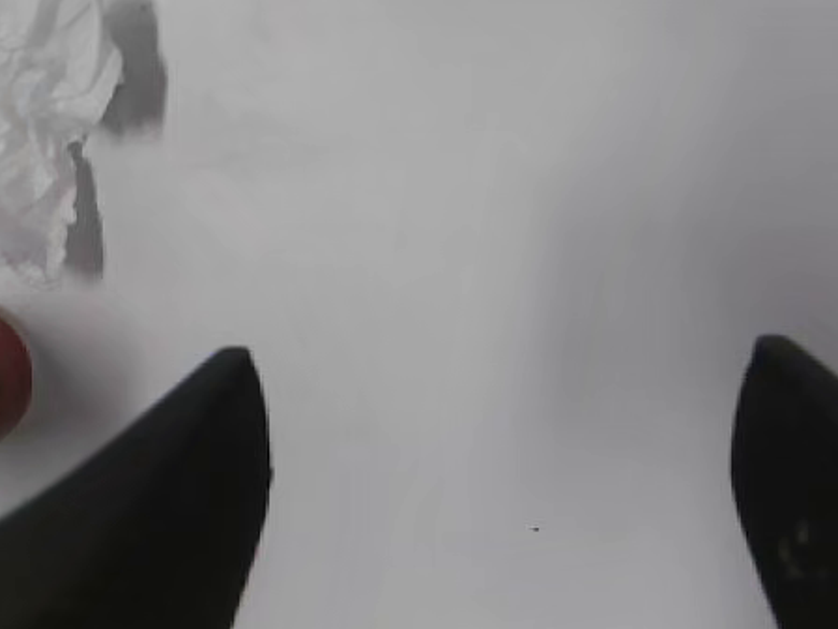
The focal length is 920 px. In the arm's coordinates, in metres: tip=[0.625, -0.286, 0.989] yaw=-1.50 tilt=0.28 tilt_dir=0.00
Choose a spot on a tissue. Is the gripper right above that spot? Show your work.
Tissue: at (8, 210)
Where the gripper would land: (480, 216)
Gap right in the image ~ -0.150 m
Gap up in the image ~ 0.006 m
Image right, in the arm's axes = (cos(yaw), sin(yaw)) = (cos(-1.50), sin(-1.50)) = (0.071, -0.997)
Image up, in the arm's axes = (-sin(yaw), cos(yaw)) = (0.997, 0.071)
Move = gap right * image right + gap up * image up = -0.150 * (0.071, -0.997) + 0.006 * (0.997, 0.071) = (-0.005, 0.150) m
New position = tip + move = (0.625, -0.286) + (-0.005, 0.150) = (0.620, -0.136) m
Length of the move = sqrt((-0.005)**2 + 0.150**2) = 0.150 m
Lined up (within 0.02 m)? 0.150 >= 0.02, so no
